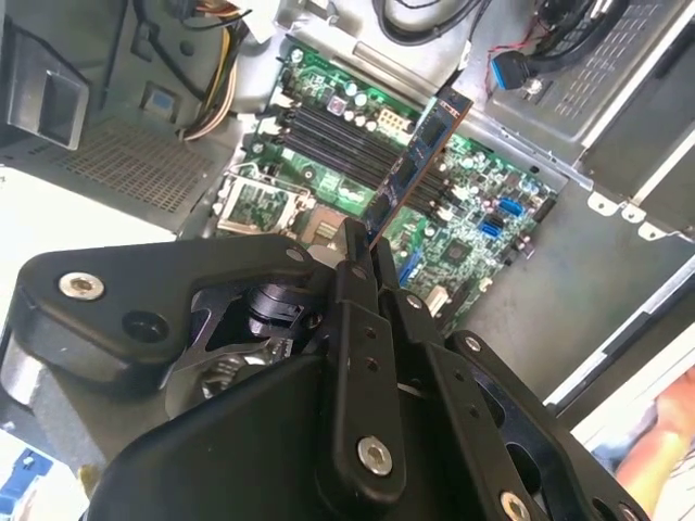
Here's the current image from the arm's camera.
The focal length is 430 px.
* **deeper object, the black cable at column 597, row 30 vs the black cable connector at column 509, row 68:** The black cable connector
